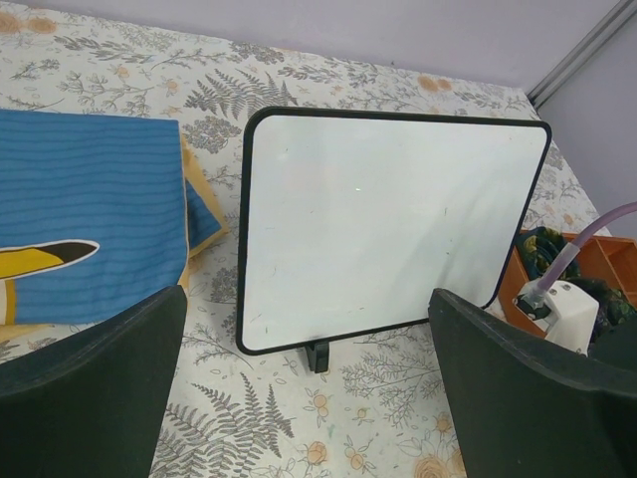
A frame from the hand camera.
Question: What's the additional depth of point (374, 31) compared with point (341, 130)? (in cm)
Answer: 36.1 cm

Question: What's the distance from my viewpoint to point (634, 23)? (in cm)
Answer: 73.3 cm

Question: Depth to point (476, 49), please. (in cm)
Answer: 75.2 cm

Question: Which is nearer in depth, point (90, 229) or point (107, 116)?
Answer: Point (90, 229)

